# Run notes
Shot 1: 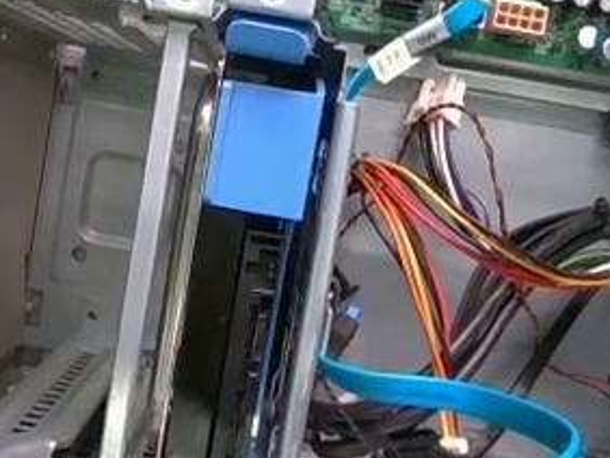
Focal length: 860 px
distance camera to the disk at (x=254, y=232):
18.3 cm
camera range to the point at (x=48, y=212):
33.0 cm
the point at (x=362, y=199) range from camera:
32.8 cm
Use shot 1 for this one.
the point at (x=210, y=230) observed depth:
18.2 cm
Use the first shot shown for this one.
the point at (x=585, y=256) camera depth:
31.6 cm
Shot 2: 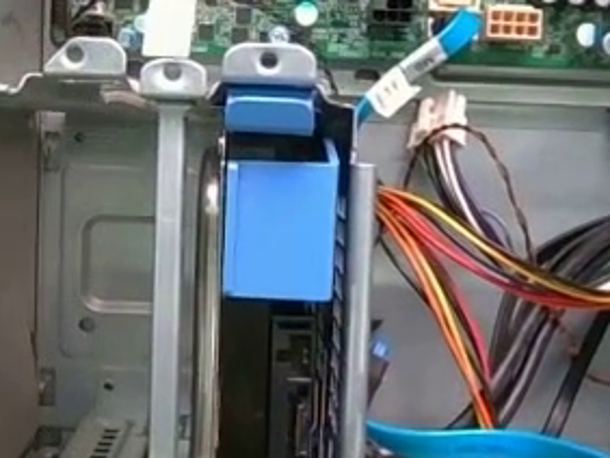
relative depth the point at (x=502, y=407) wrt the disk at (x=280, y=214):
10.0 cm
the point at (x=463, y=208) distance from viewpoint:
28.8 cm
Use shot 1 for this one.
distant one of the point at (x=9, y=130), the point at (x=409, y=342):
the point at (x=409, y=342)
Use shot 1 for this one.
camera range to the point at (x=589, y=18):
31.4 cm
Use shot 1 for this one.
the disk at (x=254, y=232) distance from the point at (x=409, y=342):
17.0 cm
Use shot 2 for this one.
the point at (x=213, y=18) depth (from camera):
29.4 cm
